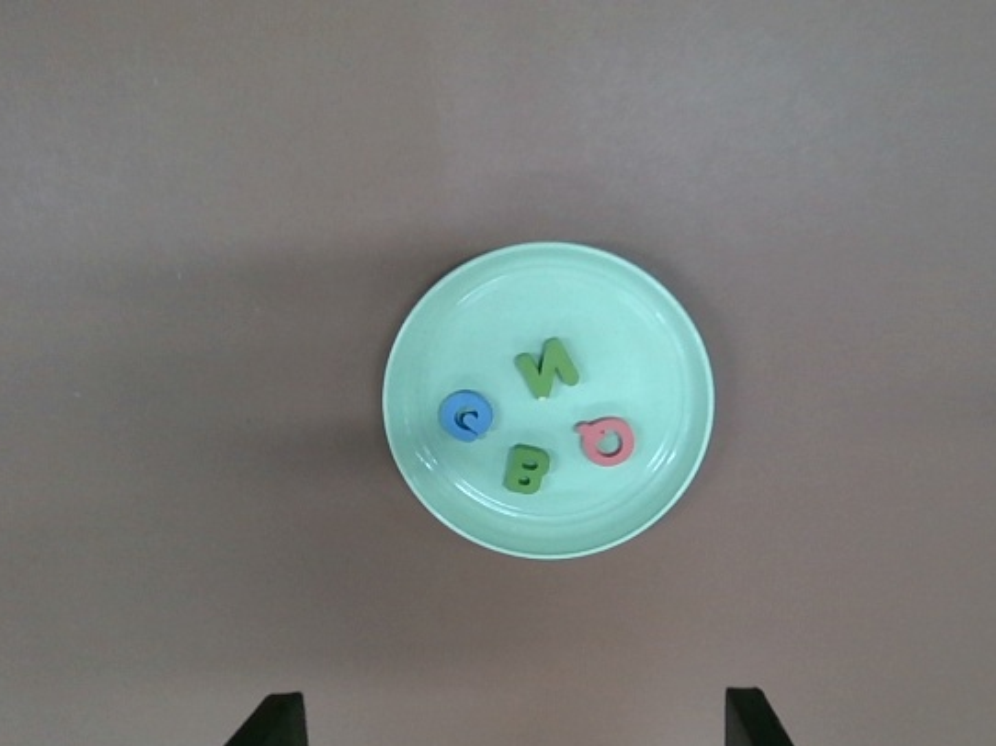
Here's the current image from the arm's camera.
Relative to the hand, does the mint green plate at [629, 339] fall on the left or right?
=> right
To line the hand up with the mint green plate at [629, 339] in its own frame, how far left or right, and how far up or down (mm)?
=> 54 mm right and 92 mm up
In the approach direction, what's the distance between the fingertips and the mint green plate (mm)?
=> about 282 mm
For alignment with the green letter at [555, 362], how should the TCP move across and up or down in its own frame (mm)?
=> 9 mm right and 77 mm up
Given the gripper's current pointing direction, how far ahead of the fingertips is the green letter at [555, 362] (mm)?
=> about 282 mm
